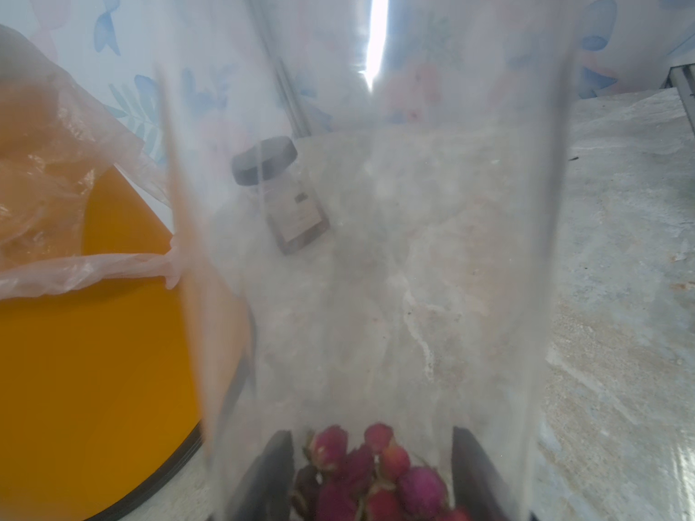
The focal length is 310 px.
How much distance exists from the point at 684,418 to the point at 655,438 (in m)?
0.022

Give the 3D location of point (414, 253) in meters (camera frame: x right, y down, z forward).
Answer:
(0.073, -0.007, 0.322)

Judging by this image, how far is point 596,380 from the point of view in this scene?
7.45 inches

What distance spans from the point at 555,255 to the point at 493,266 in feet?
0.186

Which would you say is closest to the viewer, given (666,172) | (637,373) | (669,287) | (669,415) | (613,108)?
(669,415)

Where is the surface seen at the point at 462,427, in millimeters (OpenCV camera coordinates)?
(76, 103, 194)

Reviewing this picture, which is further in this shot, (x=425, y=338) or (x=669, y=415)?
(x=425, y=338)

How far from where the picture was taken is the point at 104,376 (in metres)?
0.208

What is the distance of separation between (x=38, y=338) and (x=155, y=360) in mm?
66

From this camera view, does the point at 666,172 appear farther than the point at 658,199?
Yes

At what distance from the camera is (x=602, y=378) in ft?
0.618

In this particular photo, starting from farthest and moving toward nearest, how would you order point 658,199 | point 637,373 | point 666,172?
point 666,172 → point 658,199 → point 637,373

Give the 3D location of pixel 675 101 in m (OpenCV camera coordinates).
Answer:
(0.423, -0.192, 0.367)

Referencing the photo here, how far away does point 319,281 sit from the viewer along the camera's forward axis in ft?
1.093

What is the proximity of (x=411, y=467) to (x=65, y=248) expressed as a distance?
21.2 cm

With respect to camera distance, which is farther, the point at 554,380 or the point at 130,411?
the point at 130,411

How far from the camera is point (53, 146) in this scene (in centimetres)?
19.1

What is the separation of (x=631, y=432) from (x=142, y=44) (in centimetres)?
77.3

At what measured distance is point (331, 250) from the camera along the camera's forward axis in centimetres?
35.9

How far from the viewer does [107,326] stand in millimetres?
208

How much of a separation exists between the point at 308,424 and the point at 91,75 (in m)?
0.587

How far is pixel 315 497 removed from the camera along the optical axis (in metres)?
0.077

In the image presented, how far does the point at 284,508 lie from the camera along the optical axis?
71 millimetres
